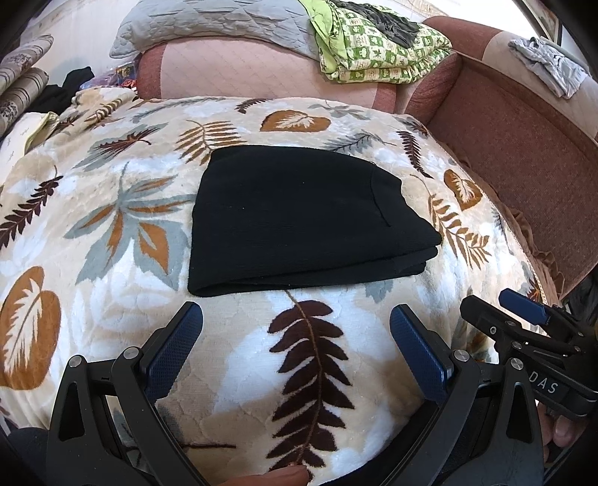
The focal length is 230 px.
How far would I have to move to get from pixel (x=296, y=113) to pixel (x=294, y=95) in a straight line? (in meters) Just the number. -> 0.167
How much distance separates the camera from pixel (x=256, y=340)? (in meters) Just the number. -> 0.144
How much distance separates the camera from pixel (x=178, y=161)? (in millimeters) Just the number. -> 249
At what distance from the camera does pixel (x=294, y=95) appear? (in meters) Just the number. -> 0.540
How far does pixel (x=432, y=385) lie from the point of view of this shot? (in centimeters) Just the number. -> 6.1
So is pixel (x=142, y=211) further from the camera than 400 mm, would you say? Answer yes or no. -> No
